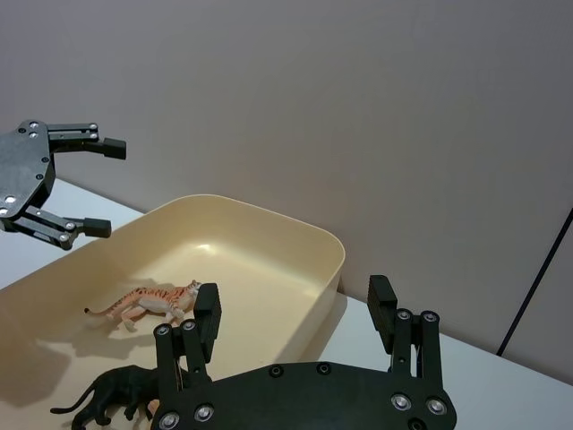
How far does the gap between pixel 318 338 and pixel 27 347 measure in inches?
11.60

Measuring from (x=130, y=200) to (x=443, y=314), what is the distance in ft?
1.663

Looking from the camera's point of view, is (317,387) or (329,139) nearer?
(317,387)

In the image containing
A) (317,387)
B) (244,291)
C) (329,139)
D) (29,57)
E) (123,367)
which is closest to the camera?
(317,387)

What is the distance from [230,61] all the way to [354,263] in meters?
0.278

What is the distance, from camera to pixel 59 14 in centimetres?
48.7

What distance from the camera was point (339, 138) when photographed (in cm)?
37.4

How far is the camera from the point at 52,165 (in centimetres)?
29.3

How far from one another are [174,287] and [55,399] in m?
0.162

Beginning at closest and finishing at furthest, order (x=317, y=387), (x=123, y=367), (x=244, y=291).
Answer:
1. (x=317, y=387)
2. (x=123, y=367)
3. (x=244, y=291)

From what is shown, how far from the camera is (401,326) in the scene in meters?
0.146

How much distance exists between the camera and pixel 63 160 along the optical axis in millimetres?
640

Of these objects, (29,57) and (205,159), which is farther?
(29,57)

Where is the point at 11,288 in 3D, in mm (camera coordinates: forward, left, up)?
(323, 257, -68)

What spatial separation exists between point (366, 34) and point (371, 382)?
0.304 meters

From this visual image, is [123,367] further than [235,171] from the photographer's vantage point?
No

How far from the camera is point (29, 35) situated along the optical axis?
534 millimetres

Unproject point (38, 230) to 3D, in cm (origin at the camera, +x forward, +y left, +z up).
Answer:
(26.2, 18.7, -1.2)

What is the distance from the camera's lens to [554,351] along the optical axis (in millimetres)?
362

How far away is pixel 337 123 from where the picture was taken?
0.368 metres

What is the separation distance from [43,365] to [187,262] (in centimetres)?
19.4

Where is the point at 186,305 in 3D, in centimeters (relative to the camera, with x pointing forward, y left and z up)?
(40.9, 11.8, -10.6)

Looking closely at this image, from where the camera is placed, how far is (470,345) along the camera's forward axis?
1.302 feet
